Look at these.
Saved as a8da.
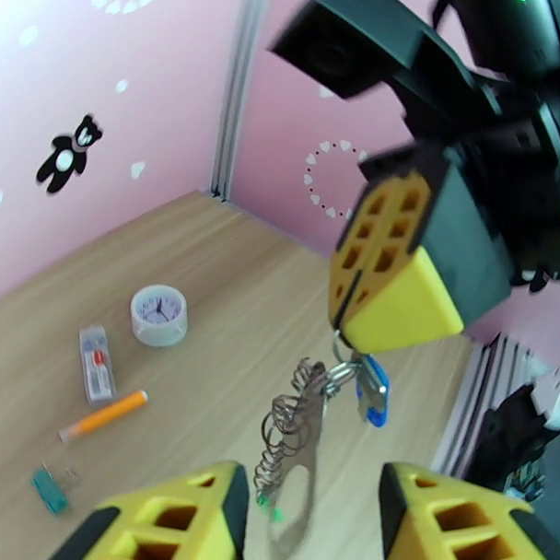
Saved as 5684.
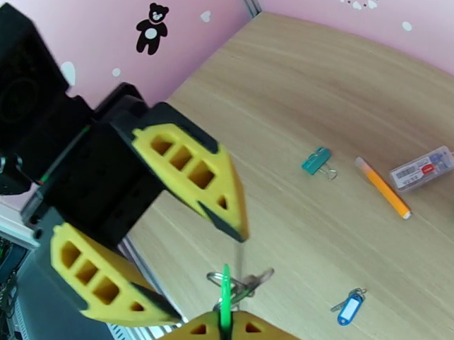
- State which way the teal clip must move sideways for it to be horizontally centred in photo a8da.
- Right.
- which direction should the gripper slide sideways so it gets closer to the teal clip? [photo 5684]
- Right.
